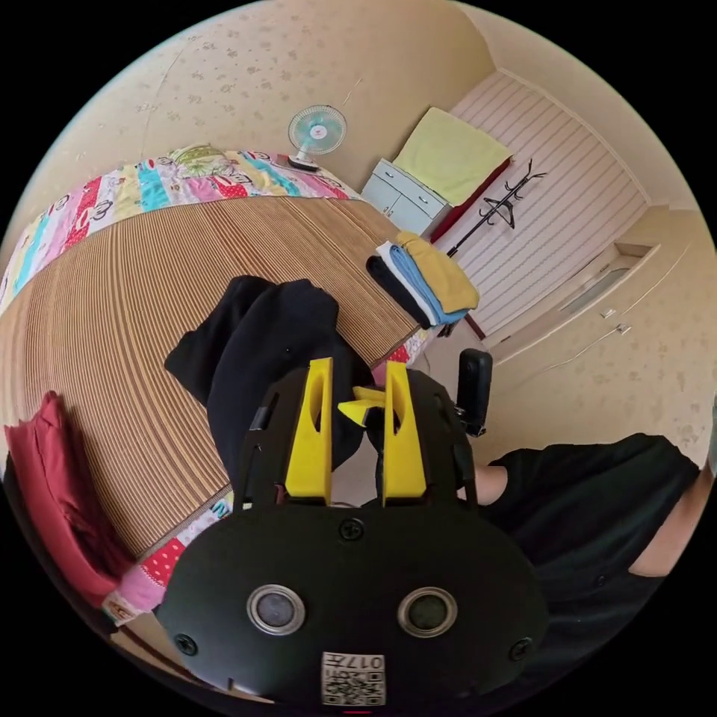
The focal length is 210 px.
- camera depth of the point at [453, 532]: 0.044 meters
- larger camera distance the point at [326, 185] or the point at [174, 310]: The point at [326, 185]
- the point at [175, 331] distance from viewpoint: 0.309 meters
